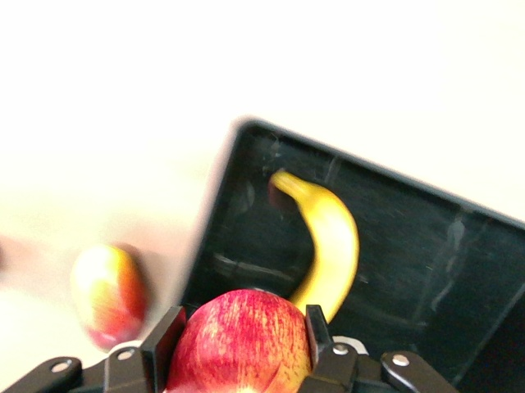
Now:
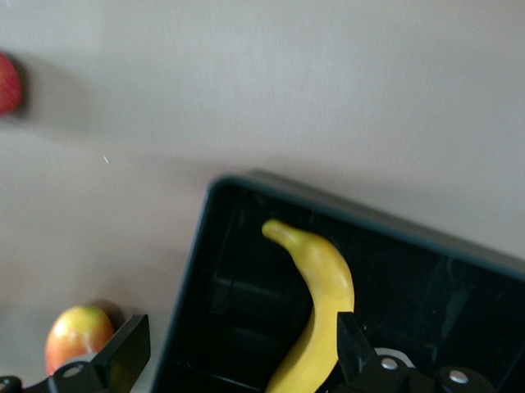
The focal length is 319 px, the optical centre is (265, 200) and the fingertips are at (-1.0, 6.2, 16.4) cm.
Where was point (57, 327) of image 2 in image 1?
[88, 261]
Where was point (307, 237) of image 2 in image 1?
[316, 190]
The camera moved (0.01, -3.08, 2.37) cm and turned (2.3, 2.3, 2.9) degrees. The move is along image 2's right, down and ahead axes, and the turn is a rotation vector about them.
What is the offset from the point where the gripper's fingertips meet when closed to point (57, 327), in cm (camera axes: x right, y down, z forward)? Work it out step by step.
In image 1: (88, 261)
Lens distortion: small
Corrected for the turn = (88, 261) rotated by (-2.3, -2.3, -2.9) degrees = (73, 286)
Disparity in y = 286 − 327 = -41 px
Pixels from centre = 286 − 200 = 86 px
Depth = (focal length × move down − pixels from centre × move ahead) ÷ disparity = (319 × (-3.08) − 86 × 2.37) ÷ (-41) = (-982.52 − 203.82) ÷ (-41) = -1186.34 ÷ (-41) = 28.9 cm
Right of the camera ≈ -19.1 cm
Down from the camera ≈ 11.7 cm
From the fingertips = (right, down, depth) − fingertips = (-19.1, 11.7, 28.9) − (-1.0, 6.2, 16.4) = (-18.1, 5.5, 12.5) cm
Would closing now pinch that exact spot? no
